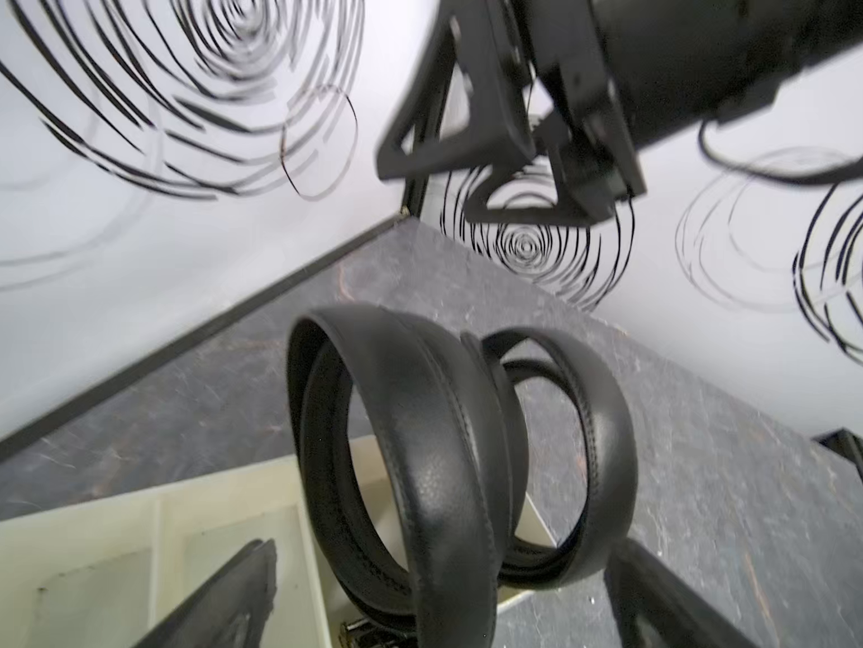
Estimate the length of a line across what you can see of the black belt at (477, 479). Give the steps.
True span ≈ 18.3 cm
Edges: (306, 497), (636, 463)
Apparent span = √((636 − 306)² + (497 − 463)²) = 332 px
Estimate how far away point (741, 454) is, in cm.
44.4
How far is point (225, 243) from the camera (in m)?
0.383
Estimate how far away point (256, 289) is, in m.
0.444
